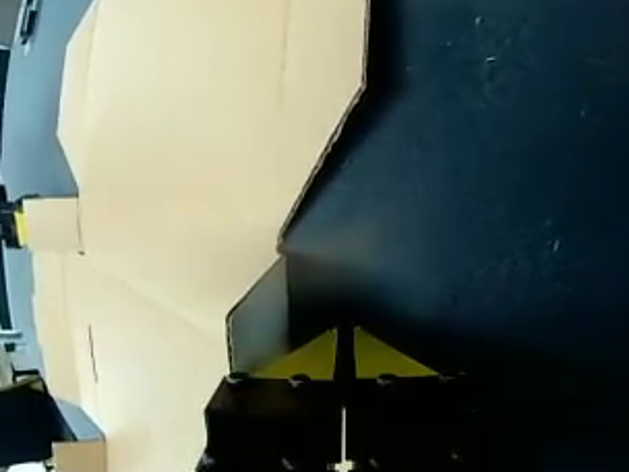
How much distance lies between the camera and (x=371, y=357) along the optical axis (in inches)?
3.53

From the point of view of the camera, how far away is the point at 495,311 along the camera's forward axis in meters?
0.083

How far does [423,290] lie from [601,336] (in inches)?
1.57

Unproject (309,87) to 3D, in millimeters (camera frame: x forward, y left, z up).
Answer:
(109, 2, 38)

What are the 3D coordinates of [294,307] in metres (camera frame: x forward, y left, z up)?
(0.122, 0.006, -0.020)

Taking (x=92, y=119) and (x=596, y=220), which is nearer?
(x=596, y=220)

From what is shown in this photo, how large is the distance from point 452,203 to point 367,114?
3.0cm

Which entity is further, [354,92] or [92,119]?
[92,119]

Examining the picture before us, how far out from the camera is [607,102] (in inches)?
2.46

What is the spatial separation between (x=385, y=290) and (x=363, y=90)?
0.156ft

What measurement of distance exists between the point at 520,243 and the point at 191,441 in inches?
6.70

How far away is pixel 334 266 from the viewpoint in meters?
0.111

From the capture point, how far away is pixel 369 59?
9.7cm

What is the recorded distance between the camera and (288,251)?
0.400ft

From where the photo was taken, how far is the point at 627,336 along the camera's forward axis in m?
0.064

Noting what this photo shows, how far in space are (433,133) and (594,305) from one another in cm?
4.9

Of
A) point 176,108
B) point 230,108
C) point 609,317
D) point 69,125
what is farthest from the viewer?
point 69,125

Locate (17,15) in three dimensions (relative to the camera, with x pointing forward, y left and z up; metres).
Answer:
(1.258, 1.199, 0.806)

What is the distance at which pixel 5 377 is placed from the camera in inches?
85.19

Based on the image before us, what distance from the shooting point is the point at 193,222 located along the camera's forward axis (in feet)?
0.508

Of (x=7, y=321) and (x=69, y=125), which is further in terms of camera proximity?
(x=7, y=321)

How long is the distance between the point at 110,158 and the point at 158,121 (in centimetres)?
6.0

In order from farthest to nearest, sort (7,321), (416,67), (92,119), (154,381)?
1. (7,321)
2. (92,119)
3. (154,381)
4. (416,67)
